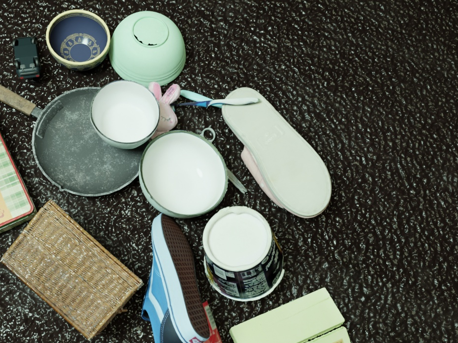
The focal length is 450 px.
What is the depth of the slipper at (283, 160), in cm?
81.6
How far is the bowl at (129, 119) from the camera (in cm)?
75.9
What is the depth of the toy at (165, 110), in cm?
81.2
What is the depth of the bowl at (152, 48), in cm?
84.2
